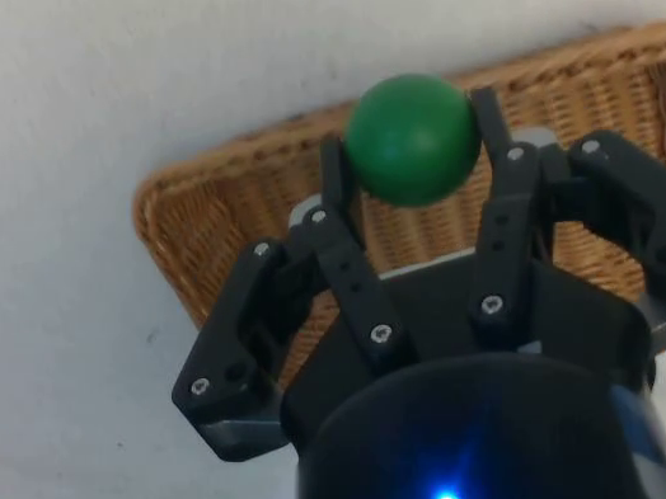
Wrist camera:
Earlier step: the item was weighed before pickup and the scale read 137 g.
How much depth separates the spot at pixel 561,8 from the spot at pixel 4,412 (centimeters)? 21.3 centimeters
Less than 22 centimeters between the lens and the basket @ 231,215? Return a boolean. false
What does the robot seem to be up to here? It seems to be moving a green ball into or out of a wicker basket.
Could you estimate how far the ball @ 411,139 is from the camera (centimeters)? 21.0 centimeters
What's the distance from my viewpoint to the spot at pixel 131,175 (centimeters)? 45.4 centimeters
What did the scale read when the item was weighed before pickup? The scale read 137 g.
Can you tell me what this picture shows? A black robotic gripper holds a green ball above a woven wicker basket on a pale surface, with a blue light glowing at the bottom edge.
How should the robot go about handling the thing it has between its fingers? Keep a steady, gentle grip on both sides of the ball so its smooth round surface doesn't slip out.
